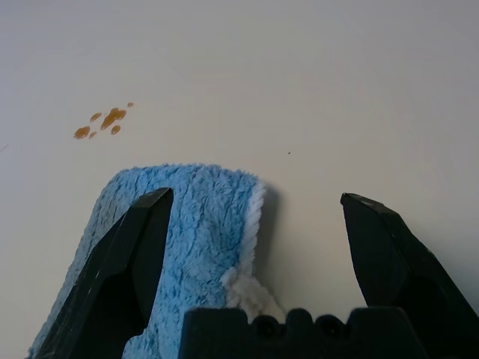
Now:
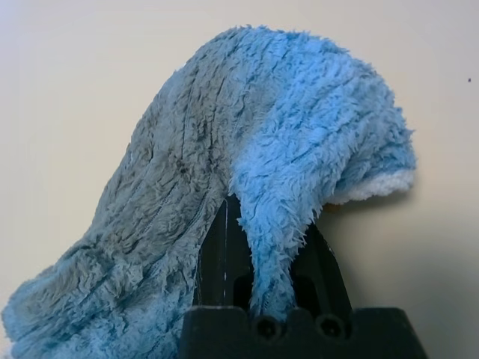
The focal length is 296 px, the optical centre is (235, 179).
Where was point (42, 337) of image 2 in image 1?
out of view
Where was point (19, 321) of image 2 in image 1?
out of view
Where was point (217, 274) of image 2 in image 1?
on the gripper
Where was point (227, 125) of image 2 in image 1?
hidden
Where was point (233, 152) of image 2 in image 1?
hidden
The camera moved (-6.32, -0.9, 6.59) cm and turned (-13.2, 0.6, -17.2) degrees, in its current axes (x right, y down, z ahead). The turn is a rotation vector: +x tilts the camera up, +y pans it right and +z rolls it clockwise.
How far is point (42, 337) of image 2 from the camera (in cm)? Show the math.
Same point in image 1: out of view, so can't triangulate
Depth ≈ 9.2 cm
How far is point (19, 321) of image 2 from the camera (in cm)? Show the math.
Same point in image 1: out of view, so can't triangulate
Depth ≈ 9.6 cm
